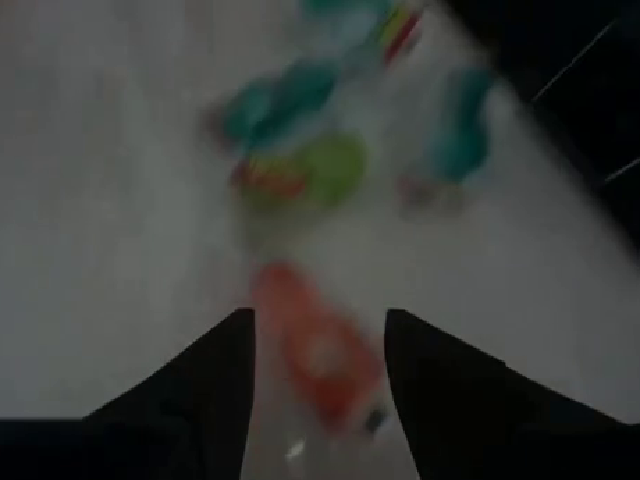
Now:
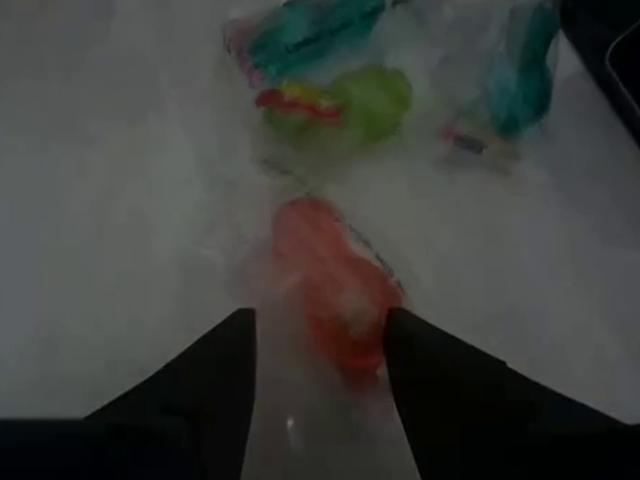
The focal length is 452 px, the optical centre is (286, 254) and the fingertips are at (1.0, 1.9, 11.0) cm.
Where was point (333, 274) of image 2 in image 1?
[308, 332]
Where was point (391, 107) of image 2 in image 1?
[349, 171]
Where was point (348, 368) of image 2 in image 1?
[325, 414]
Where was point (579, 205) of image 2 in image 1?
[524, 235]
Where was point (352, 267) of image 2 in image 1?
[324, 326]
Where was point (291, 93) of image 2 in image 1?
[259, 170]
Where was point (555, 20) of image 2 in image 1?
[486, 79]
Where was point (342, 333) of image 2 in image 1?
[320, 382]
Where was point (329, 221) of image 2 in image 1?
[300, 286]
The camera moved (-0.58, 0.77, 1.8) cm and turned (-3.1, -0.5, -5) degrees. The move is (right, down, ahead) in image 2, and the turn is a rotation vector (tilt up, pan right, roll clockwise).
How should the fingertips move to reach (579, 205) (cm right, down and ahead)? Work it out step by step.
Same point in image 1: (524, 235)
Lens distortion: small
With the camera's turn undone = (524, 235) rotated by (3.1, 0.5, 5) degrees = (531, 231)
Shift in x = 531 - 579 = -48 px
Pixels from centre = 531 - 286 = 245 px
Depth = (focal length · move right - pixels from centre · move ahead) / shift = (452 · (-0.58) - 245 · 1.8) / (-48) = (-262.16 - 441) / (-48) = -703.16 / (-48) = 14.6 cm
Right of the camera = (x - centre x) · depth / focal length = (579 - 286) · 14.6 / 452 = 9.5 cm
Down from the camera = (y - centre y) · depth / focal length = (205 - 254) · 14.6 / 452 = -1.6 cm
Offset = (right, down, depth) - fingertips = (9.5, -1.6, 14.6) - (1.0, 1.9, 11.0) = (8.5, -3.5, 3.6) cm
Would closing now pinch that exact spot? no
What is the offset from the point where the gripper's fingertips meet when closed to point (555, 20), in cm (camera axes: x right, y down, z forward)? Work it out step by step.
Same point in image 1: (486, 79)
Lens distortion: small
With the camera's turn undone = (486, 79) rotated by (3.1, 0.5, 5) degrees = (511, 68)
Shift in y = 68 - 20 = 48 px
Pixels from centre = 68 - 254 = -186 px
Depth = (focal length · move down - pixels from centre · move ahead) / shift = (452 · 0.77 - (-186) · 1.8) / 48 = (348.04 - (-334.8)) / 48 = 682.84 / 48 = 14.2 cm
Right of the camera ≈ 8.6 cm
Down from the camera ≈ -7.5 cm
Offset = (right, down, depth) - fingertips = (8.6, -7.5, 14.2) - (1.0, 1.9, 11.0) = (7.6, -9.4, 3.2) cm
Would closing now pinch that exact spot? no
